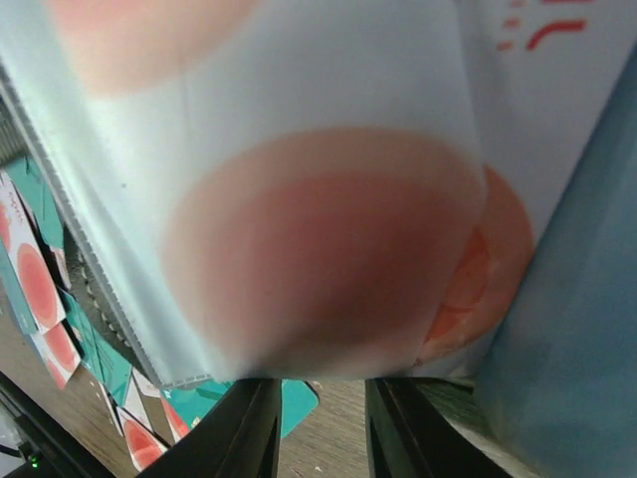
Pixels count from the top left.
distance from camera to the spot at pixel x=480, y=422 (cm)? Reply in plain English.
The camera is 9 centimeters from the spot at pixel x=480, y=422.
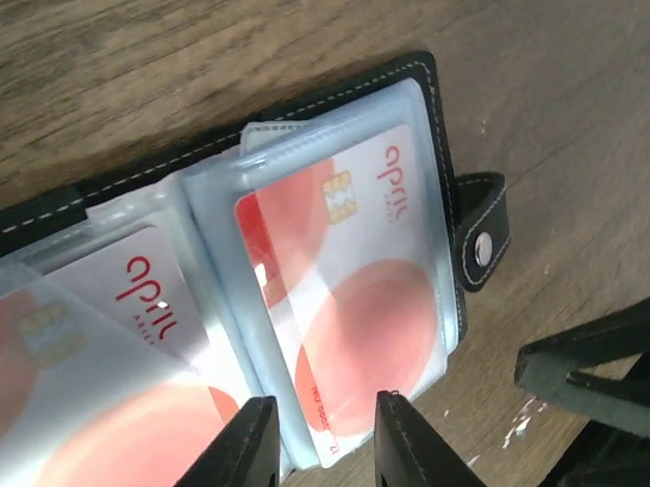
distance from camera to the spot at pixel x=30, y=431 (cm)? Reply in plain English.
The camera is 9 centimeters from the spot at pixel x=30, y=431.
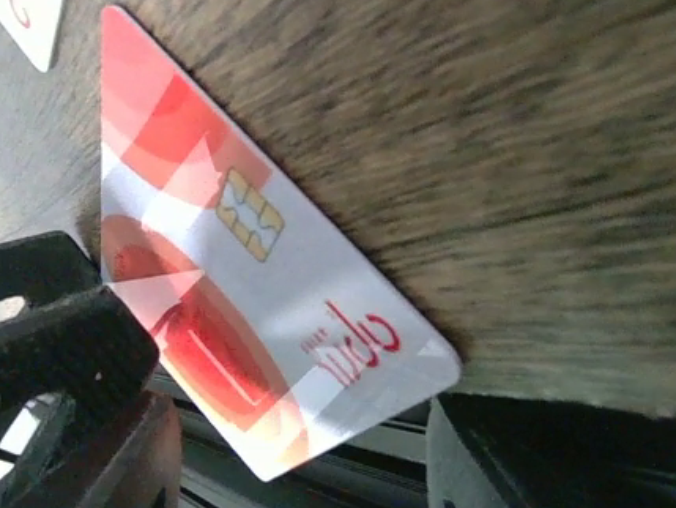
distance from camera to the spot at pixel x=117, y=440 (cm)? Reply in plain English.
The camera is 8 centimeters from the spot at pixel x=117, y=440.
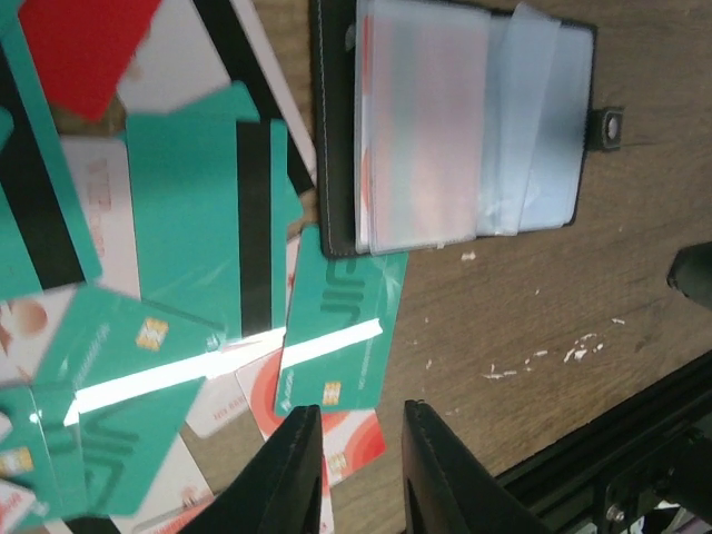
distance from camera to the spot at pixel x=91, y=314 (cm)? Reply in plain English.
The camera is 15 centimeters from the spot at pixel x=91, y=314.
